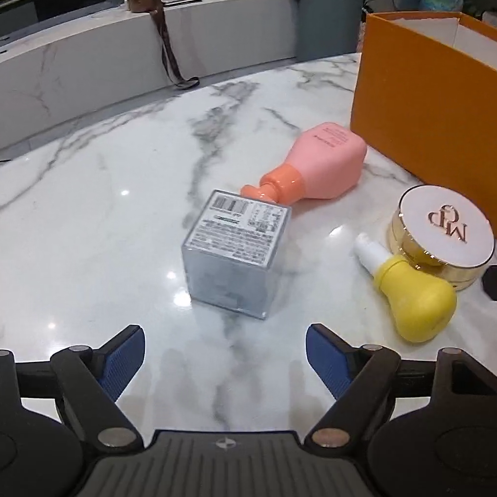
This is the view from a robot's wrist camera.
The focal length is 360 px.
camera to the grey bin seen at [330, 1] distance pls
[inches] Roughly 41.2 inches.
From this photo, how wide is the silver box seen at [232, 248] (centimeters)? Roughly 4.7 centimeters.
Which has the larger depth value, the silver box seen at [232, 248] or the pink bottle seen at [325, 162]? The pink bottle.
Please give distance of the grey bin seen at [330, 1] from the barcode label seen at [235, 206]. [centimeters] Roughly 125.6 centimeters.
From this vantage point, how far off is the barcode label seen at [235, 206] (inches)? Roughly 7.5 inches.
